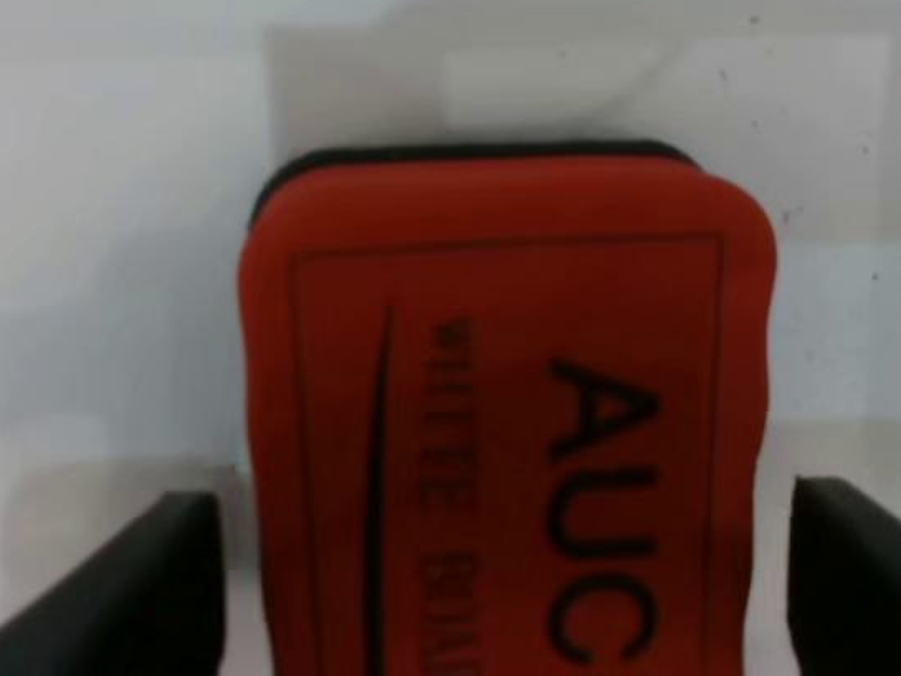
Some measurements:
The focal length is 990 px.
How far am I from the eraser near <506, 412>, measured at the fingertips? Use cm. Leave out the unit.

1.7

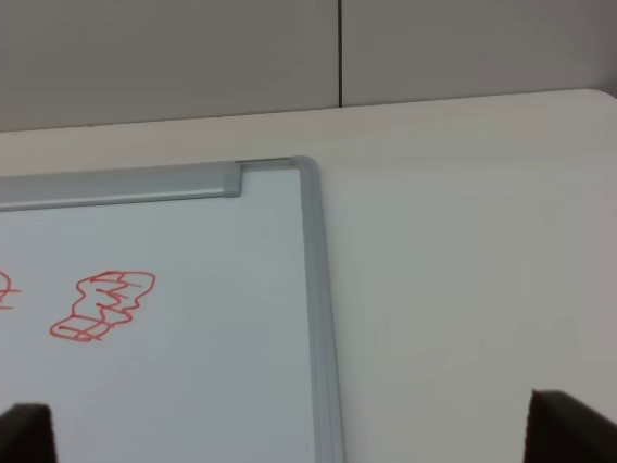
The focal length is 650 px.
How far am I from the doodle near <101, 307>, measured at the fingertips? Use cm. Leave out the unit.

40.5

